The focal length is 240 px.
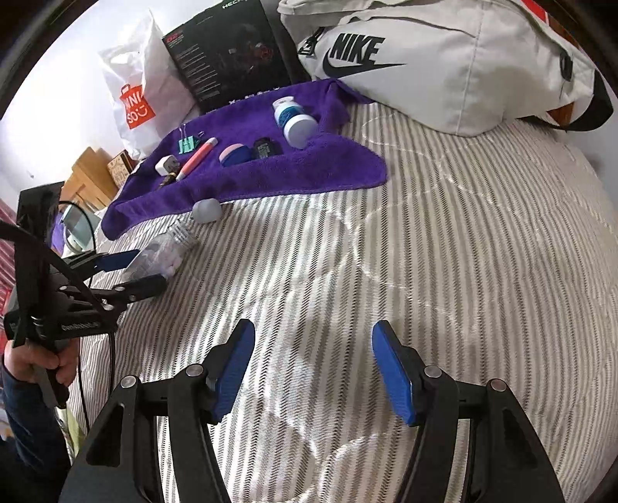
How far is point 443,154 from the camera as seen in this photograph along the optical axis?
18.4cm

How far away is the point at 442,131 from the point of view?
0.200 metres

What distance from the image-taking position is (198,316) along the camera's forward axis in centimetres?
16.5

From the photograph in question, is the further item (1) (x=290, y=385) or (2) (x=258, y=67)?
(2) (x=258, y=67)

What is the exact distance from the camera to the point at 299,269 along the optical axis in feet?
0.535

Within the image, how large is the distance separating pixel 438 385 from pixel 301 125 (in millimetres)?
231

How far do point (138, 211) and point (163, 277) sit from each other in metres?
0.155

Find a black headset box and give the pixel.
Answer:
(228,53)

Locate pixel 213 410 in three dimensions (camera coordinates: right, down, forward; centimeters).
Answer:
(-3.2, 4.7, 6.0)

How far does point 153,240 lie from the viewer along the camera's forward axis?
0.186 metres

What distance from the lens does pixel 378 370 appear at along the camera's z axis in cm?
11.7

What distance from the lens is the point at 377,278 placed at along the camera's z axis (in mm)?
145

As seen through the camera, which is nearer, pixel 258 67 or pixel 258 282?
pixel 258 282

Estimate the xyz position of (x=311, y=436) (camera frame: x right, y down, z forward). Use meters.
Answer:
(-0.002, 0.095, 0.106)

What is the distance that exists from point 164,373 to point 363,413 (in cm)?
15.0

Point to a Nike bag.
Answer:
(443, 65)

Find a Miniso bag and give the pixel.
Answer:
(133, 96)

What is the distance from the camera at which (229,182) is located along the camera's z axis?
19.8cm

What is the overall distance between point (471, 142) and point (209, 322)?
29.9 centimetres
